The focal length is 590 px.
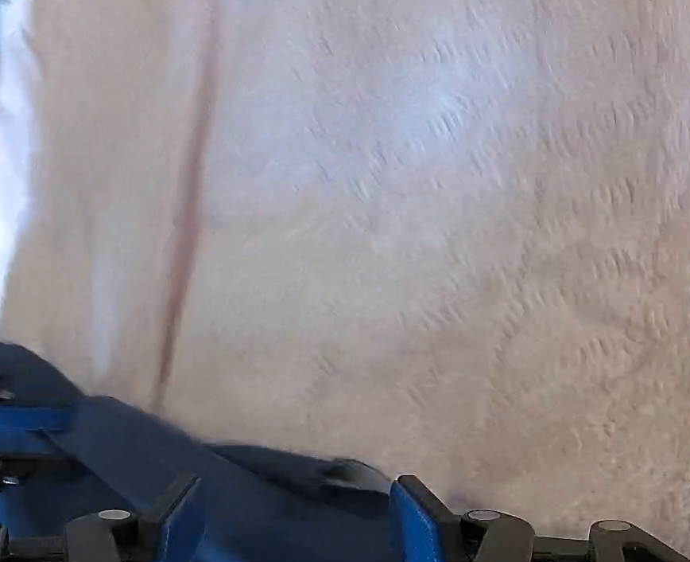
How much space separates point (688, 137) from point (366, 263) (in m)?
0.119

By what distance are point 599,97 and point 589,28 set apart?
0.026 meters

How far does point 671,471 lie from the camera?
0.450 ft

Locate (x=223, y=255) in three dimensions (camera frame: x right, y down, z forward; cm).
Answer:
(-5.4, -1.2, 26.3)

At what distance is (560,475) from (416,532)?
0.229 ft

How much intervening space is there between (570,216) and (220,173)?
6.51 inches

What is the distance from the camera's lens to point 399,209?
0.209m

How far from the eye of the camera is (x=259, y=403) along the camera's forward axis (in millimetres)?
234

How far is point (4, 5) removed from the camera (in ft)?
1.897

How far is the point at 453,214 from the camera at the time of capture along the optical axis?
19.5 centimetres

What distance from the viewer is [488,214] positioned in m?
0.187

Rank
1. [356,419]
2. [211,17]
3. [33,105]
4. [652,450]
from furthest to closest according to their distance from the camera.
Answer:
[33,105]
[211,17]
[356,419]
[652,450]

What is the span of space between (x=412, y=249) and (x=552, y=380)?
6.6cm

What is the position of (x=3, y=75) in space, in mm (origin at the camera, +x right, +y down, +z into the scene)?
(-351, -228, 524)

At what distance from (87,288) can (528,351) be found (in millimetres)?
270

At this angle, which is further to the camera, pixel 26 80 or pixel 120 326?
pixel 26 80

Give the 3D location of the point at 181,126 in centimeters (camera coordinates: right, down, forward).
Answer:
(-8.5, -8.3, 29.8)

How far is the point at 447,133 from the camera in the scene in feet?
0.658

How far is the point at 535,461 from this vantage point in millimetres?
162

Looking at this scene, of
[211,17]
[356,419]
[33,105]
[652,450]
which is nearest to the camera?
[652,450]

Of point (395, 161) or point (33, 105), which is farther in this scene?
point (33, 105)

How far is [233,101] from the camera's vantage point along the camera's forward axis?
0.275 meters

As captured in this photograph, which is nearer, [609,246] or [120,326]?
[609,246]
